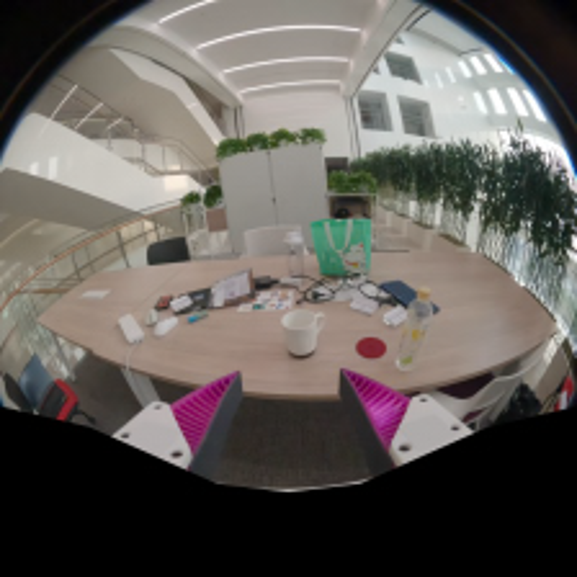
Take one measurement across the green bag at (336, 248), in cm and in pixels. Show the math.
True size ≈ 24.6 cm
Opposite edges: (315, 248), (369, 248)
Size in the image = 369 − 315 = 54 px
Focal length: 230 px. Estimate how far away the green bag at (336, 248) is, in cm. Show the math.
Distance = focal length × true size ÷ size in the image = 230 × 24.6 ÷ 54 = 104.8 cm
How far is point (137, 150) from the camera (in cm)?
349.0
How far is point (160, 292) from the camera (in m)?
1.10
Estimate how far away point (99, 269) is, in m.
2.85
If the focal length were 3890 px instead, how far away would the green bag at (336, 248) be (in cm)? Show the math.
Distance = focal length × true size ÷ size in the image = 3890 × 24.6 ÷ 54 = 1772.1 cm
